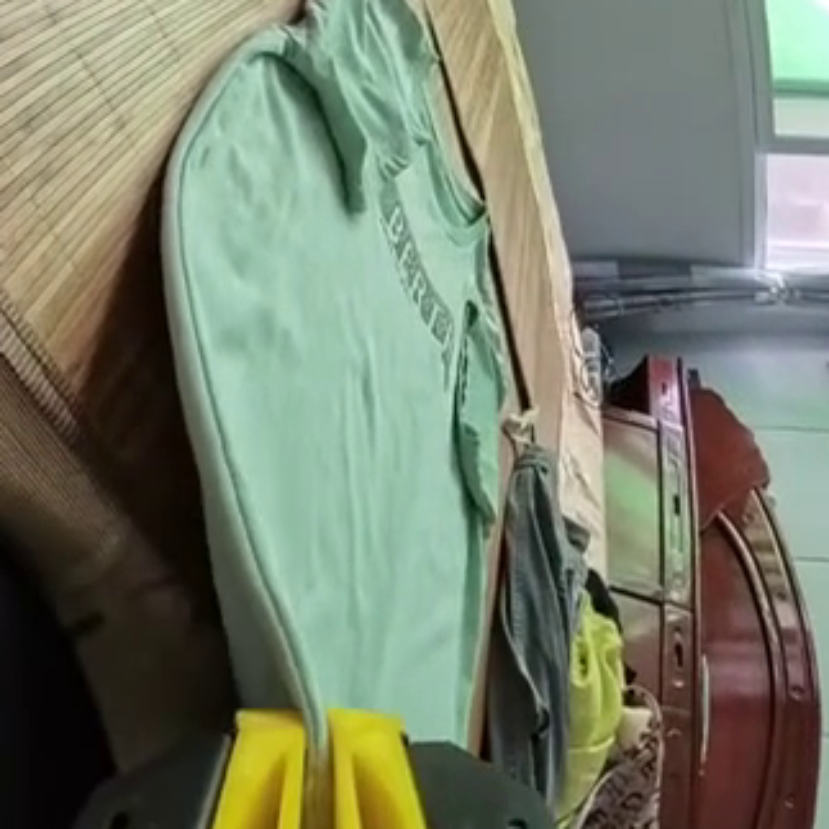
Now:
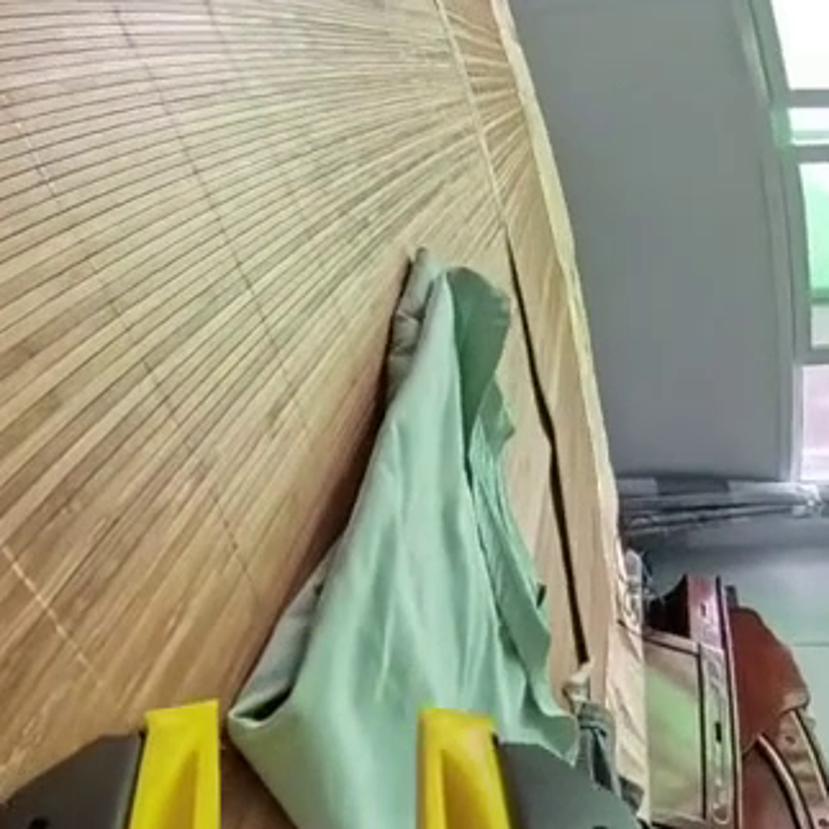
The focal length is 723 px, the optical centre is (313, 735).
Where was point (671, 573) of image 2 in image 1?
[631, 354]
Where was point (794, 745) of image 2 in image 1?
[757, 534]
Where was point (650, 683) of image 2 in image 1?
[609, 461]
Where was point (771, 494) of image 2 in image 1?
[733, 279]
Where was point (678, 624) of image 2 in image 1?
[638, 401]
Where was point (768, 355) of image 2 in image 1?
[729, 143]
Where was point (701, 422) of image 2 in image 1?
[663, 208]
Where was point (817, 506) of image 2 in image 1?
[781, 294]
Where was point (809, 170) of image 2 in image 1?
out of view
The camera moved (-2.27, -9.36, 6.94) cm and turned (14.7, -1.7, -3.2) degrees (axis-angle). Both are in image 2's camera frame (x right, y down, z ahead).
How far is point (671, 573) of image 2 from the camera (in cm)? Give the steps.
In image 1: (631, 354)
Lens distortion: too large to triangulate
Estimated depth ≈ 226.0 cm
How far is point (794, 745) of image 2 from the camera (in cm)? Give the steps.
In image 1: (757, 534)
Lens distortion: too large to triangulate
Estimated depth ≈ 173.0 cm
